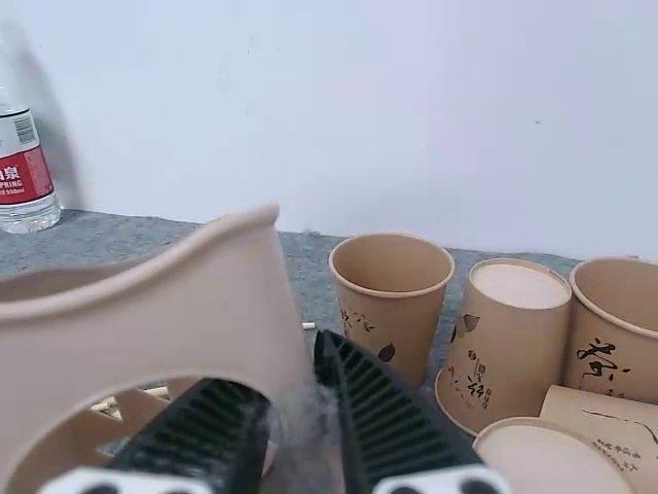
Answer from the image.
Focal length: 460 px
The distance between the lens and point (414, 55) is 40 cm.
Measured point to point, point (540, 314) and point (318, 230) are 30 cm apart.
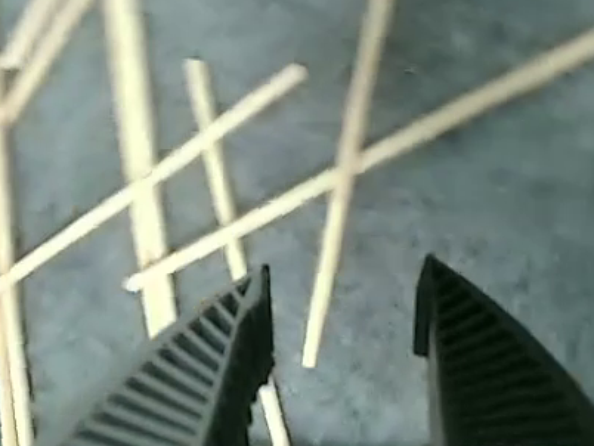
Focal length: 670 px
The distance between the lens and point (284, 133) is 25 cm.
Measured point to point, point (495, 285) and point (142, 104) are 16 cm apart.
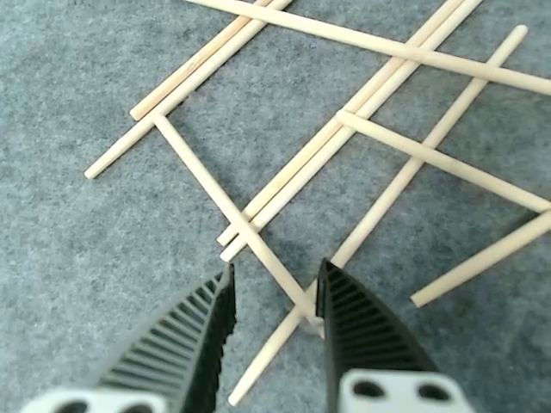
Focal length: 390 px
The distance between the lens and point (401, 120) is 17 cm.
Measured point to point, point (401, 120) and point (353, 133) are 2 cm apart.
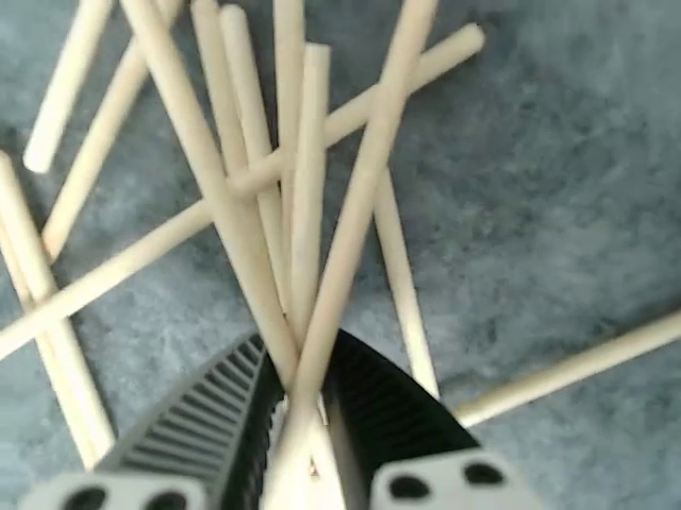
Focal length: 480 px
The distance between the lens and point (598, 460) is 15 cm.
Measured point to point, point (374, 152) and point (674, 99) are 8 cm apart.
